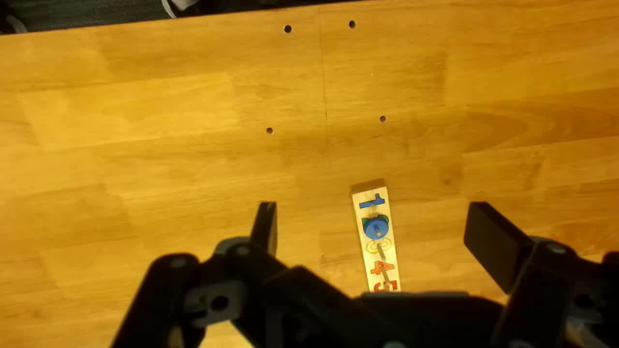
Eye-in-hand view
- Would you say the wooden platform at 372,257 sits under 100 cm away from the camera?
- Yes.
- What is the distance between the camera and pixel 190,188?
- Pixel 190,188 sits about 51.9 cm away.
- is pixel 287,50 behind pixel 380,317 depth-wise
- Yes.
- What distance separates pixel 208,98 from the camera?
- Approximately 47.0 cm.
